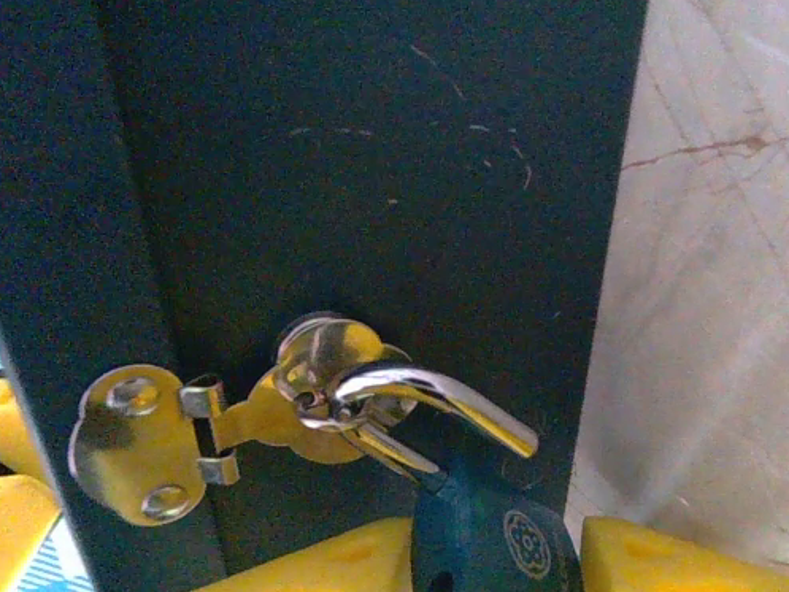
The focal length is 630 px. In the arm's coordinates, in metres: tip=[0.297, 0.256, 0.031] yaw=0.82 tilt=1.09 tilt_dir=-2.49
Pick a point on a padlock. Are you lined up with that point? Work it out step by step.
Padlock: pixel (494, 567)
Going straight down, the gripper lands at: (619, 507)
Error right in the picture ≈ 0.013 m (as if seen from straight overhead; perspective puts the point's pixel left of the landing spot)
Error up in the picture ≈ 0.008 m (as if seen from straight overhead; perspective puts the point's pixel below the landing spot)
Picture right, in the arm's axes = (cos(yaw), sin(yaw)) = (cos(0.82), sin(0.82)) = (0.682, 0.731)
Picture up, in the arm's axes = (-sin(yaw), cos(yaw)) = (-0.731, 0.682)
Move = error right · picture right + error up · picture up = 0.013 · (0.682, 0.731) + 0.008 · (-0.731, 0.682) = (0.003, 0.015) m
New position = tip + move = (0.297, 0.256) + (0.003, 0.015) = (0.300, 0.271) m
Distance to move = √(0.003² + 0.015²) = 0.015 m
Lined up (within 0.02 m)? 0.015 < 0.02, so yes
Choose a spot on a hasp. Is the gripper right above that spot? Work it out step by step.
Hasp: pixel (227, 416)
Going straight down, the gripper lands at: (619, 507)
Error right in the picture ≈ -0.003 m
Error up in the picture ≈ 0.029 m
Picture right, in the arm's axes = (cos(yaw), sin(yaw)) = (cos(0.82), sin(0.82)) = (0.682, 0.731)
Picture up, in the arm's axes = (-sin(yaw), cos(yaw)) = (-0.731, 0.682)
Move = error right · picture right + error up · picture up = -0.003 · (0.682, 0.731) + 0.029 · (-0.731, 0.682) = (-0.023, 0.018) m
New position = tip + move = (0.297, 0.256) + (-0.023, 0.018) = (0.274, 0.274) m
Distance to move = √((-0.023)² + 0.018²) = 0.029 m
Lined up (within 0.02 m)? 0.029 ≥ 0.02, so no
